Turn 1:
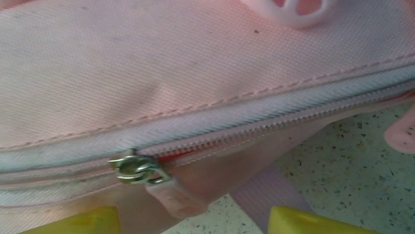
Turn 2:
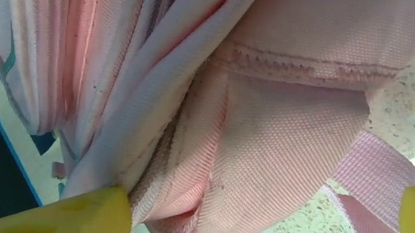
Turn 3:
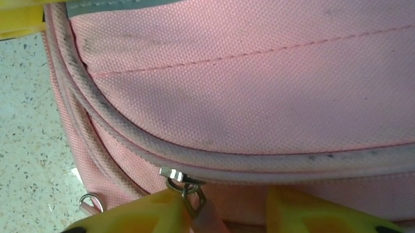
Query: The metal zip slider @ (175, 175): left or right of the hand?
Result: left
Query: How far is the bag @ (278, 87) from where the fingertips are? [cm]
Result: 4.5 cm
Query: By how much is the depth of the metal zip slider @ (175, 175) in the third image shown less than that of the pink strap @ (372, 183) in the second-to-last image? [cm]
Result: 6.1 cm
